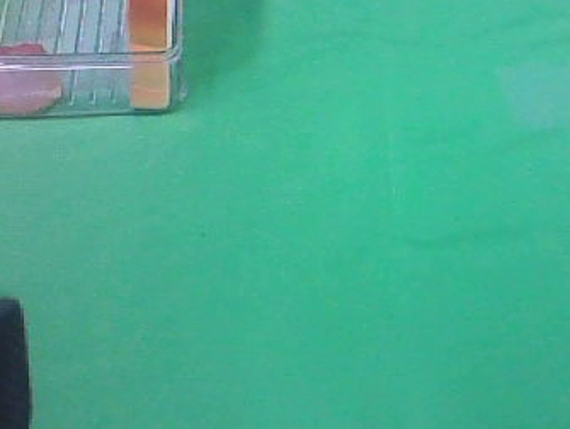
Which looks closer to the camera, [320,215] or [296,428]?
[296,428]

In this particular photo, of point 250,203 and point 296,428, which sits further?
point 250,203

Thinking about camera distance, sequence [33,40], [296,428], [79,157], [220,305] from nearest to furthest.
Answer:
[296,428], [220,305], [79,157], [33,40]

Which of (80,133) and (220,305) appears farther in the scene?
(80,133)

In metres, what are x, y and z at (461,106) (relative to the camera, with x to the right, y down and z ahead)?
(0.096, -0.059, 0.454)

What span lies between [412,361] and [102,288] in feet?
0.464

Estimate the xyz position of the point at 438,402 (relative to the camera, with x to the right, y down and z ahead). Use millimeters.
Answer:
(64, 78, 361)

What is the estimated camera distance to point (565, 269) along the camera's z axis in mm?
395

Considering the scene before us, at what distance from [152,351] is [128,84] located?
13.8 centimetres

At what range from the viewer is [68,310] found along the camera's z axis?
1.275 ft

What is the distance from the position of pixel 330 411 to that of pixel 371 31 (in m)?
0.229

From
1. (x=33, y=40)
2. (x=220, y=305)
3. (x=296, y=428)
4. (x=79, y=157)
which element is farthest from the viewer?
(x=33, y=40)

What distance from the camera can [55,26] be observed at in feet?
1.591

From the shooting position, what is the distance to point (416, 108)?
0.453 meters

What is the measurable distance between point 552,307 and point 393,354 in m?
0.077

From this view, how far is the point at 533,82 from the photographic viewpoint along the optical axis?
1.519ft

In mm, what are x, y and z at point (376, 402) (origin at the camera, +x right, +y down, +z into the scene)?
(39, 78, 362)

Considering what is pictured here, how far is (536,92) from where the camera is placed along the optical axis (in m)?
0.459

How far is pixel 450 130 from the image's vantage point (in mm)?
444

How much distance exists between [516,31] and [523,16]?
1.5 cm

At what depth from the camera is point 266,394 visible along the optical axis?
0.365 m

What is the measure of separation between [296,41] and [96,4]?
11.8cm

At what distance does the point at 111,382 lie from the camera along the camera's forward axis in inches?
14.55
